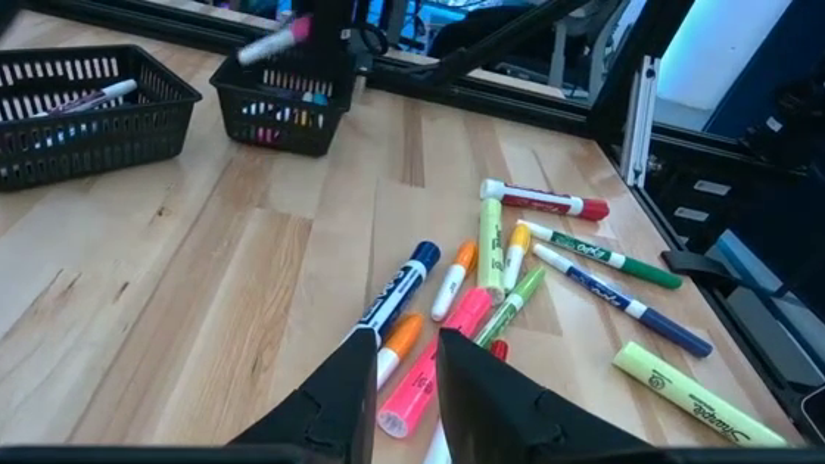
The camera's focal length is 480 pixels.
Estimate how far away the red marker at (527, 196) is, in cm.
44.7
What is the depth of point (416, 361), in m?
0.269
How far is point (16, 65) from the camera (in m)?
0.346
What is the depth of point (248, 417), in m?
0.224
